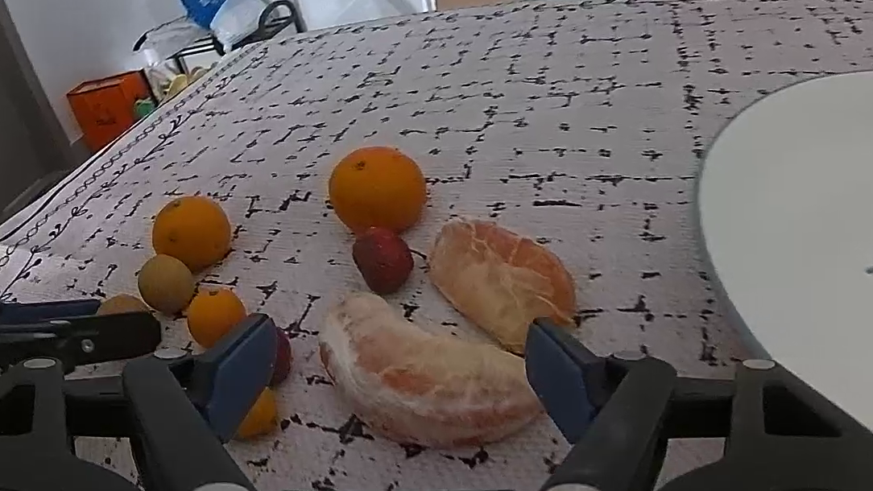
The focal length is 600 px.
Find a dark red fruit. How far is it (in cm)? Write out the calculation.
Location: (382, 257)
Opposite edges: (366, 230), (401, 288)
Apparent size = sqrt((401 - 366)^2 + (288 - 230)^2) = 68 px
Actual size ≈ 2.6 cm
Distance = focal length * actual size / apparent size = 600 * 2.6 / 68 = 22.9 cm
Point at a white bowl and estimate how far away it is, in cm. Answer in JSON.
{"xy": [866, 262], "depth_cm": 16.6}
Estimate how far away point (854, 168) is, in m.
0.193
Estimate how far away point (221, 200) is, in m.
0.324
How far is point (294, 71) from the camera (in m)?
0.497
